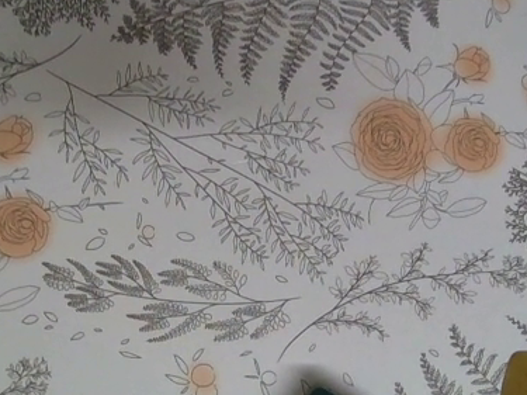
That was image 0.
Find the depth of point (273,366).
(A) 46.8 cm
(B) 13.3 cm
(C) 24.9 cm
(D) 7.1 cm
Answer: C
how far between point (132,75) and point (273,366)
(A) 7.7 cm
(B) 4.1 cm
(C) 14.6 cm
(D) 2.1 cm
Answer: C
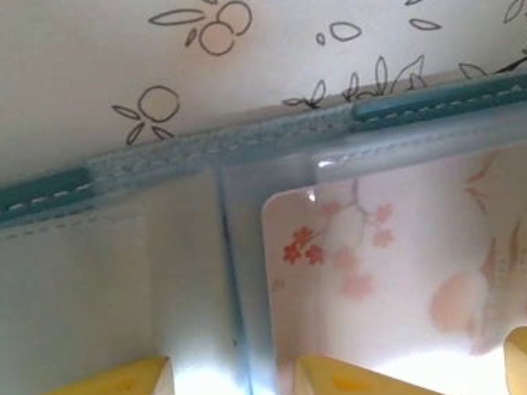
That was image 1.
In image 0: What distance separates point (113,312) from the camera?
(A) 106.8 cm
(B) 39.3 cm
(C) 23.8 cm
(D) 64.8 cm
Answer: C
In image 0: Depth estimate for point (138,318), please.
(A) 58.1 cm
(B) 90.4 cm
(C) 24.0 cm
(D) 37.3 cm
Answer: C
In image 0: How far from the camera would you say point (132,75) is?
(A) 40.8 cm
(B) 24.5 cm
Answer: B
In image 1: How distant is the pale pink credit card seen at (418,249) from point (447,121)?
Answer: 2.2 cm
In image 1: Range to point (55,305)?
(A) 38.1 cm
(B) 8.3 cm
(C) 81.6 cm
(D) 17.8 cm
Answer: B
